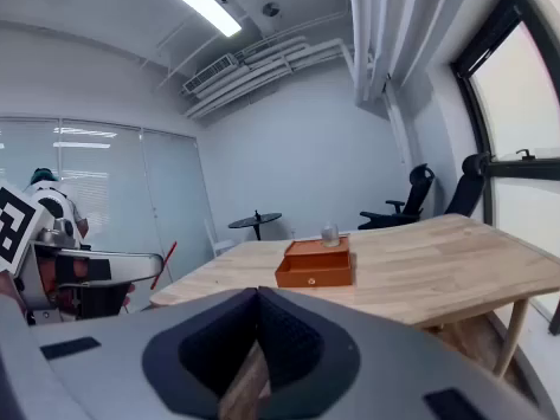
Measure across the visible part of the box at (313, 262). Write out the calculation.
True span ≈ 25.2 cm
Endpoints: (281, 264), (351, 261)
Apparent span = √((351 − 281)² + (264 − 261)²) = 70 px
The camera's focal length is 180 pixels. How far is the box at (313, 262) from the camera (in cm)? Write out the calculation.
Depth = focal length × true span / apparent span = 180 × 25.2 / 70 = 64.8 cm
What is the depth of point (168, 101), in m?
2.616
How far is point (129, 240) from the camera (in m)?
1.904
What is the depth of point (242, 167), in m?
2.915
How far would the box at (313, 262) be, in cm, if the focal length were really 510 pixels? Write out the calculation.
Depth = focal length × true span / apparent span = 510 × 25.2 / 70 = 183.6 cm
